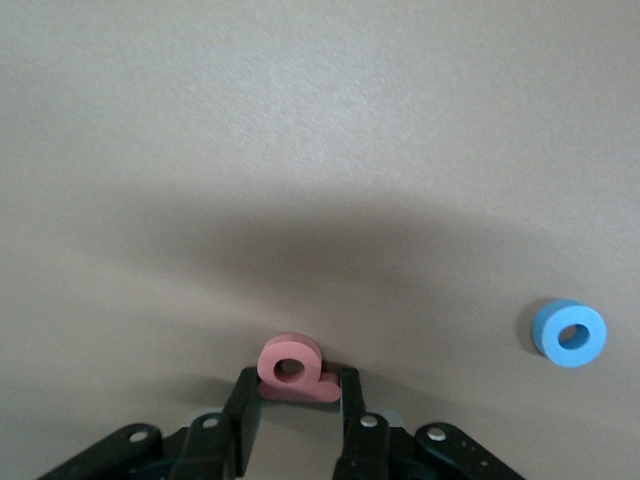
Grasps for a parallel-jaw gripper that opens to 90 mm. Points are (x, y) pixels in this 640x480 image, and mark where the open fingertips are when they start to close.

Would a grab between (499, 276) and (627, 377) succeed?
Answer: Yes

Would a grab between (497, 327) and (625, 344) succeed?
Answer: Yes

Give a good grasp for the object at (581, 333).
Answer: [[525, 375], [603, 280]]

